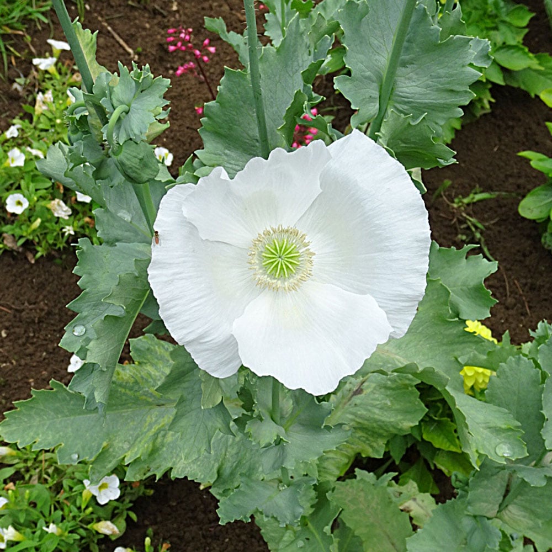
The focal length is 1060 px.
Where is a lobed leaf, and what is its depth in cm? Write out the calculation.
Location: (104, 309)
Endpoints: (88, 399), (119, 243)
Apparent size = √((119 - 88)² + (399 - 243)²) = 159 px
True size ≈ 7.1 cm
Distance = focal length × true size / apparent size = 1060 × 7.1 / 159 = 47.3 cm
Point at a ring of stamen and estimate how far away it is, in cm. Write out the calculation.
Location: (281, 258)
Endpoints: (271, 226), (290, 290)
Apparent size = √((290 - 271)² + (290 - 226)²) = 67 px
True size ≈ 2.7 cm
Distance = focal length × true size / apparent size = 1060 × 2.7 / 67 = 42.7 cm
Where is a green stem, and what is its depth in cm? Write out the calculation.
Location: (146, 203)
Endpoints: (141, 184), (153, 234)
Apparent size = √((153 - 141)² + (234 - 184)²) = 51 px
True size ≈ 2.4 cm
Distance = focal length × true size / apparent size = 1060 × 2.4 / 51 = 49.9 cm
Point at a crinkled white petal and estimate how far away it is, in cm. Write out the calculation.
Location: (370, 228)
Endpoints: (345, 137), (399, 336)
Apparent size = √((399 - 345)² + (336 - 137)²) = 206 px
True size ≈ 8.0 cm
Distance = focal length × true size / apparent size = 1060 × 8.0 / 206 = 41.2 cm
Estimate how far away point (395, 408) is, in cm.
61.1
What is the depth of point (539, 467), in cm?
53.3
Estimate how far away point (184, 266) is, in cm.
40.6
